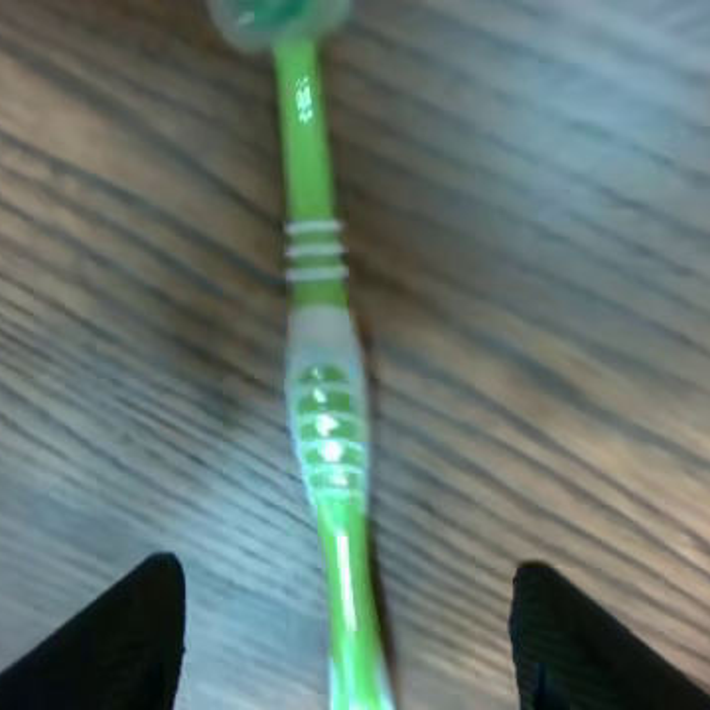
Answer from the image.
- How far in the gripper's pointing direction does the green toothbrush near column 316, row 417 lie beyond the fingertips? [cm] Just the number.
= 2.2
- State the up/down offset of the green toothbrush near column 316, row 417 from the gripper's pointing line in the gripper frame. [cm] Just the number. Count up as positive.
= 1.5
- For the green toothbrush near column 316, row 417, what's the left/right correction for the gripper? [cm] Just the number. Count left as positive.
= 0.5
